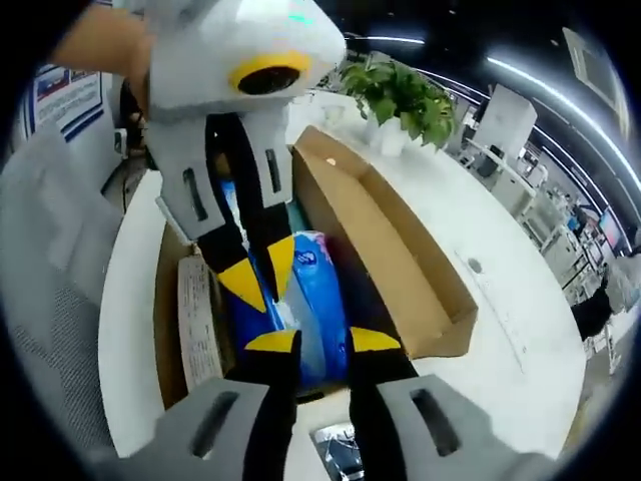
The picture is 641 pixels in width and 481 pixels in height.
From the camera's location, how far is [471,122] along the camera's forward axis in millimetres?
3806

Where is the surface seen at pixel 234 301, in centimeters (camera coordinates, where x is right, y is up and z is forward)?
(-7.1, -5.3, 15.8)

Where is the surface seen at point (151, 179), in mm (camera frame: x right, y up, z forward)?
(-334, 113, 306)

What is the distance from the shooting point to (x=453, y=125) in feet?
1.681

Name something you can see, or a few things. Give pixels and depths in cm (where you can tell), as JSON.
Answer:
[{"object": "blue soft pack", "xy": [318, 291], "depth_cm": 15.8}, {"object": "green-black foil pouch", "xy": [336, 446]}, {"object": "white paper slip", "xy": [197, 321], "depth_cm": 12.2}, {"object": "potted plant", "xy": [401, 95], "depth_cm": 43.6}]

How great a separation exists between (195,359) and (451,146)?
3421 mm

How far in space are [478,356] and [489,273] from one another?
20.1cm

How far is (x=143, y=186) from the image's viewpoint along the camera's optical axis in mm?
288

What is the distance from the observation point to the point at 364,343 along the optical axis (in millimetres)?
87

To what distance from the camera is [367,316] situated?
15.5cm

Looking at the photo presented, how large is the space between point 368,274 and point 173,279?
0.160 m

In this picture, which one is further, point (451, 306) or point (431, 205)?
point (431, 205)

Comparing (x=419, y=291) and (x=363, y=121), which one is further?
(x=363, y=121)

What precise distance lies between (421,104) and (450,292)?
478mm

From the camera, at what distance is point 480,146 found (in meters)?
2.477

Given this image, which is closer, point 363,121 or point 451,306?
point 451,306

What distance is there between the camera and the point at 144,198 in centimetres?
26.9

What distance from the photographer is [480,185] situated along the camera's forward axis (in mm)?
720
